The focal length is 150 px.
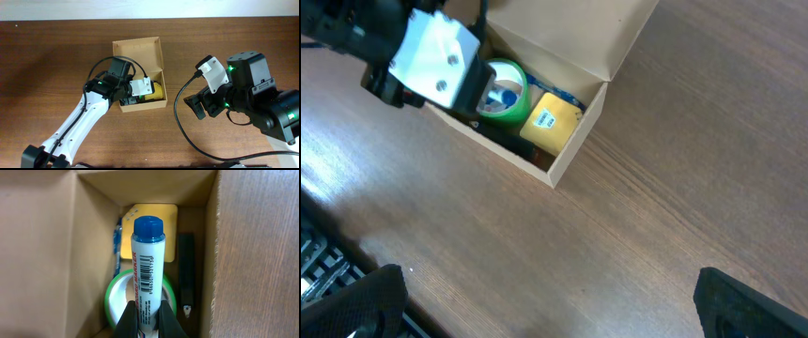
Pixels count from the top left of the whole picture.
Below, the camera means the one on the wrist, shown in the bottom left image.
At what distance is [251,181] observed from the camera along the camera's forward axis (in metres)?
0.197

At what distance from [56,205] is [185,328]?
219mm

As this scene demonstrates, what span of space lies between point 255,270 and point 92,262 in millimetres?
208

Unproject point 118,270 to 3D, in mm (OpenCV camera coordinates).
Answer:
(-49, 24, 232)

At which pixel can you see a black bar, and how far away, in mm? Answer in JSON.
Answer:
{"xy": [187, 270], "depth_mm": 182}

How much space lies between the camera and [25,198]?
0.494ft

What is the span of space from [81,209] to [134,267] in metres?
0.121

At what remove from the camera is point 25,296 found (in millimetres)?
151

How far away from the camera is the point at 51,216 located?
0.485 ft

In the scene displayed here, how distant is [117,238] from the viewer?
0.229m

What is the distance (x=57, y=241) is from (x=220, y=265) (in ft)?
0.651

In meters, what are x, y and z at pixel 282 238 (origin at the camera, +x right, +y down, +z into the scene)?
(0.167, -0.020, 0.188)

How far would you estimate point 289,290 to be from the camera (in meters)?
0.186

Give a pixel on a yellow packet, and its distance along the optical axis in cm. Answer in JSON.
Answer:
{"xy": [170, 230], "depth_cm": 20.9}

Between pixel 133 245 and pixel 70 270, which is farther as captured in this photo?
pixel 70 270

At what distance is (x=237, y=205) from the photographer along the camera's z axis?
20.1cm

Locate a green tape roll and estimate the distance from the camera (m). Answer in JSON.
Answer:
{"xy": [109, 305], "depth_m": 0.189}

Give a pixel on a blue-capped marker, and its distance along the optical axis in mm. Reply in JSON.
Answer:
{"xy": [147, 263], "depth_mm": 66}

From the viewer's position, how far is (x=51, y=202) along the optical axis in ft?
0.484

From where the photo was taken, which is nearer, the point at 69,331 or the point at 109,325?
the point at 69,331

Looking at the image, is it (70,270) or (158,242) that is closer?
(158,242)
